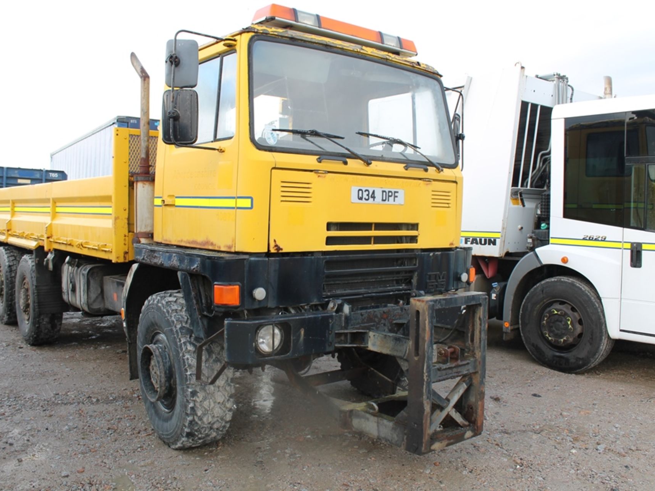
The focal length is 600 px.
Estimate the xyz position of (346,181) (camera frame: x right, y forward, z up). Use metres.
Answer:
(0.11, 3.67, 0.39)

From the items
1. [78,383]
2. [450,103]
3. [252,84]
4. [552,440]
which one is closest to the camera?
[252,84]

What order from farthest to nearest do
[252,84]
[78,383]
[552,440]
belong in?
1. [78,383]
2. [552,440]
3. [252,84]

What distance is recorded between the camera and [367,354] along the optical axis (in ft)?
15.2

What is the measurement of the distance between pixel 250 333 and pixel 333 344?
0.54 m

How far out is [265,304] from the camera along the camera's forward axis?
11.2 feet

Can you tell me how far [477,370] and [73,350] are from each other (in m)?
4.95

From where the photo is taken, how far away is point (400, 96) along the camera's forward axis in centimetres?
432

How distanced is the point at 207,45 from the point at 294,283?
1.73 meters

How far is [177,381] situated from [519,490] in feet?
7.10

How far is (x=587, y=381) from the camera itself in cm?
570

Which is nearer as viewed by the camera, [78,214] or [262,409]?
[262,409]

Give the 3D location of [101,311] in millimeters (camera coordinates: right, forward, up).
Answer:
(-2209, 5819, -644)

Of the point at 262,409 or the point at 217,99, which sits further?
the point at 262,409

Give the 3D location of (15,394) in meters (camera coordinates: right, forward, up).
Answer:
(-2.69, 5.13, -1.29)

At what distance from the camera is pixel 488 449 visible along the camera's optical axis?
4.06 meters

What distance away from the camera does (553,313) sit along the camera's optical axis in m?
6.01

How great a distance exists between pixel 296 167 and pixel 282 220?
0.32 m

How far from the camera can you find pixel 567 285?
19.4ft

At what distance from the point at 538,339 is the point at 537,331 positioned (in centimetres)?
9

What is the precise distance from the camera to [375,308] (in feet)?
12.5

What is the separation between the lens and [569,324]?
231 inches

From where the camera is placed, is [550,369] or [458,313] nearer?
[458,313]
